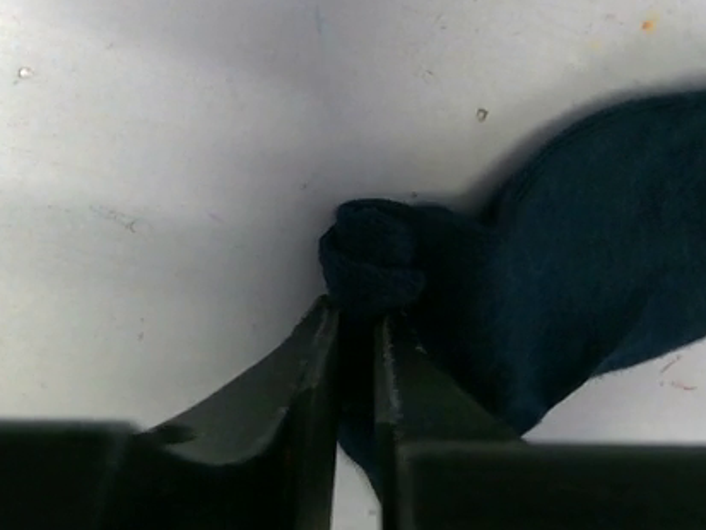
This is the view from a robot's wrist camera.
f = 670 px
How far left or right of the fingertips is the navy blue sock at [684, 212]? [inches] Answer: right by 3.3 inches
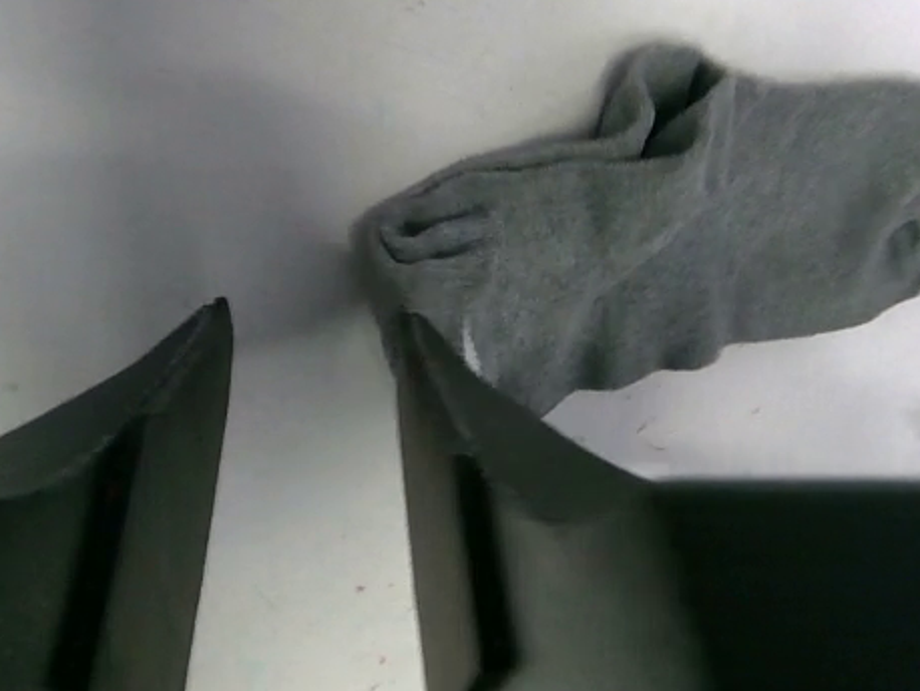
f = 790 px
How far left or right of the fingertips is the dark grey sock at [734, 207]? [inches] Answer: right by 4.5 inches
